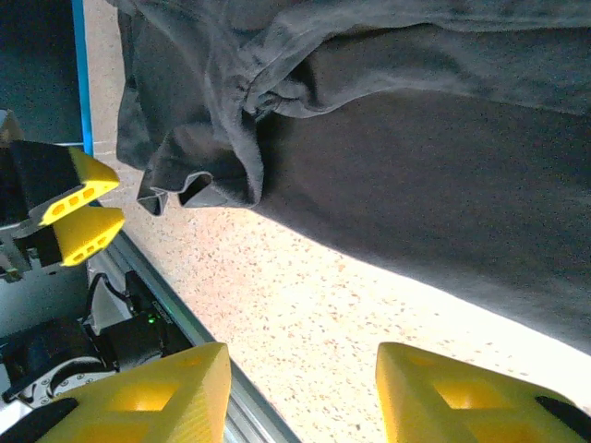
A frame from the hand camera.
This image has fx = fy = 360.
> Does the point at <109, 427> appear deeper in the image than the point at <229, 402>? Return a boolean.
False
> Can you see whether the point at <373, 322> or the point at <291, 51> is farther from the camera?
point at <373, 322>
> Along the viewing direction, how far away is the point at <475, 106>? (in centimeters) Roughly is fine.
15
